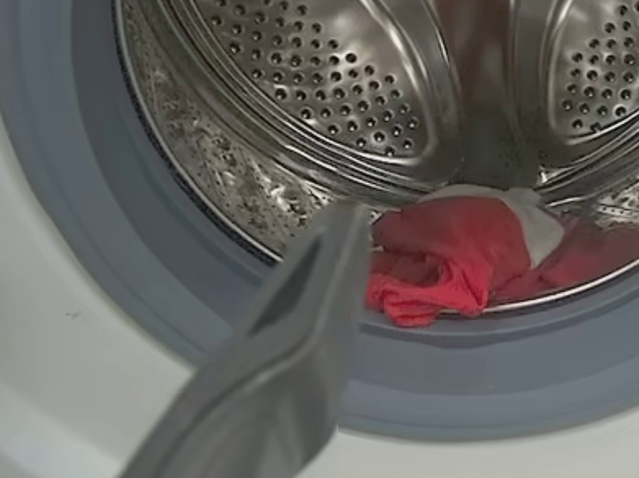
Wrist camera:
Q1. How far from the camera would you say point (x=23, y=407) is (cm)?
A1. Close to 40.3 cm.

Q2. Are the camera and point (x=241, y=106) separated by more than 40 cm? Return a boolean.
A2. true

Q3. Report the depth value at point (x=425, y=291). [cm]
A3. The camera is 42.6 cm from point (x=425, y=291).

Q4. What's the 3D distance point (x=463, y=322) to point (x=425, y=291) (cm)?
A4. Around 2.9 cm.

